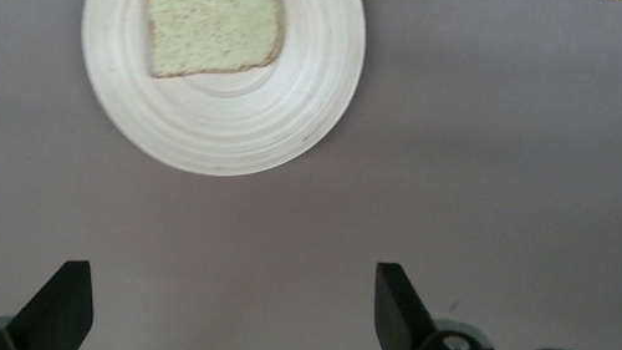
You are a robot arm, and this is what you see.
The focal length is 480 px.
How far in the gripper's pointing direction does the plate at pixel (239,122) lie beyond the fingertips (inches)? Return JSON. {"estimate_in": 16}
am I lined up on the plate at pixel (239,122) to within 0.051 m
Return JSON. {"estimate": true}
